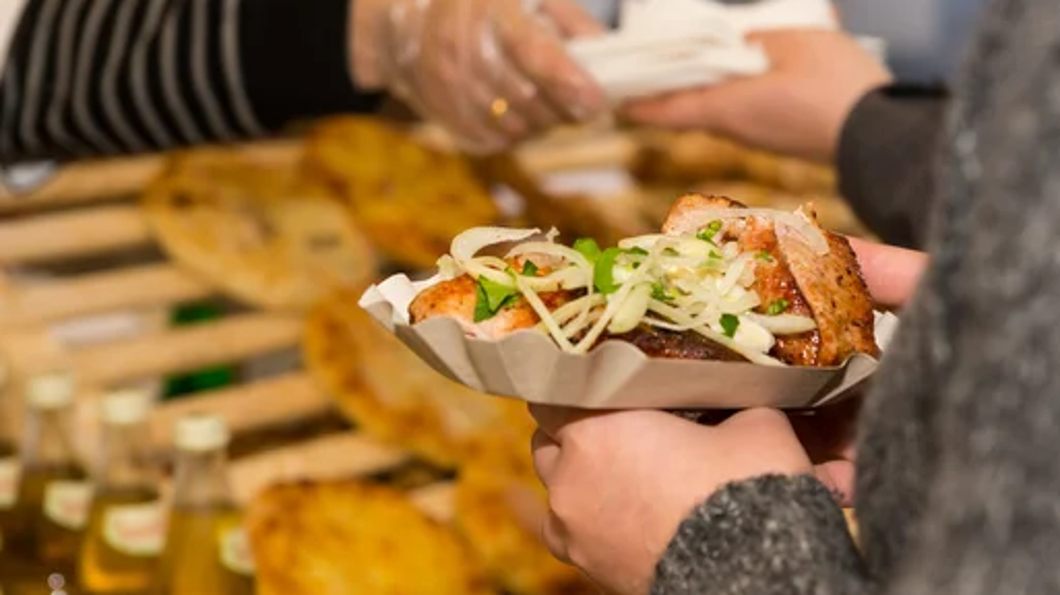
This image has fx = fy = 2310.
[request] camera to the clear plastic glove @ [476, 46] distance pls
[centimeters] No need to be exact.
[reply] Looks like 135 cm.
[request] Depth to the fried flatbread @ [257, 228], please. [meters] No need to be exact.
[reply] Depth: 1.41 m.
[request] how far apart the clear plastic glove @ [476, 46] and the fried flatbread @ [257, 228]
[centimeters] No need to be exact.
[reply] ~18 cm
